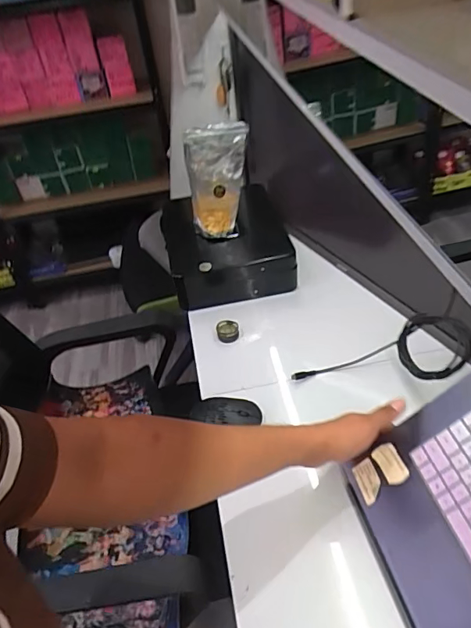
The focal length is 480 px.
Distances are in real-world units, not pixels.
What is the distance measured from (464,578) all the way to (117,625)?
54.6cm

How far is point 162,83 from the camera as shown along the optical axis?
4.423 feet

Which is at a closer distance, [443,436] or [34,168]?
[443,436]

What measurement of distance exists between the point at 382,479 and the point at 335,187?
0.732m

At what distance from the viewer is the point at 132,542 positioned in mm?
857

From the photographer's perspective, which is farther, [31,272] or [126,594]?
[31,272]

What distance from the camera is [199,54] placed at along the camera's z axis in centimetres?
88.2

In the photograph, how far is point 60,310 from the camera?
199.6 centimetres

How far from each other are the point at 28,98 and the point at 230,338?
1.123m

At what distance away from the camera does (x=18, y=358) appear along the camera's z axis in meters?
0.923

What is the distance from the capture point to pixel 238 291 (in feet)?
3.023

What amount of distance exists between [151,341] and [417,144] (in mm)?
1373

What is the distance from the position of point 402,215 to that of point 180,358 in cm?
143.0

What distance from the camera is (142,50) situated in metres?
1.335

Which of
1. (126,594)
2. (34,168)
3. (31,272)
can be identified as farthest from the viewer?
(31,272)

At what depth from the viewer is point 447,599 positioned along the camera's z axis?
555 millimetres

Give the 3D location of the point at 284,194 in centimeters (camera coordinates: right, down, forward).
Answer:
(12.5, -30.5, 121.0)

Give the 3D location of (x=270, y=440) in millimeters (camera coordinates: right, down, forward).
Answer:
(38, 134, 507)

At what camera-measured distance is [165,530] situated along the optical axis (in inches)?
33.66

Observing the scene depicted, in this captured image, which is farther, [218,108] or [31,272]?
[31,272]

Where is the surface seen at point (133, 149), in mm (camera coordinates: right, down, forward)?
(-350, -567, 1649)

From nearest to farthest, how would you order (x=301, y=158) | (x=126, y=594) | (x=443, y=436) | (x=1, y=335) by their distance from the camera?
(x=443, y=436) < (x=126, y=594) < (x=1, y=335) < (x=301, y=158)

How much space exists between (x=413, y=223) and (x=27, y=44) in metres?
1.399
